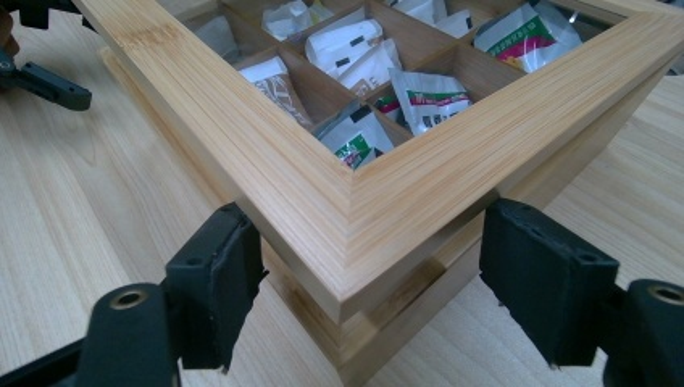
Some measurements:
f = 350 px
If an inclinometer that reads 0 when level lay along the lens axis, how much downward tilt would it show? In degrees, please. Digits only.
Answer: 54
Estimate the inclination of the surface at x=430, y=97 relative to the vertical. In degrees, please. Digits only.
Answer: 48
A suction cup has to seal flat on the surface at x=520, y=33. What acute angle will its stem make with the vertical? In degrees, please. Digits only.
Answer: 39
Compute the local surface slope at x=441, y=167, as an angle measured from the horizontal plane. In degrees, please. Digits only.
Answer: 8
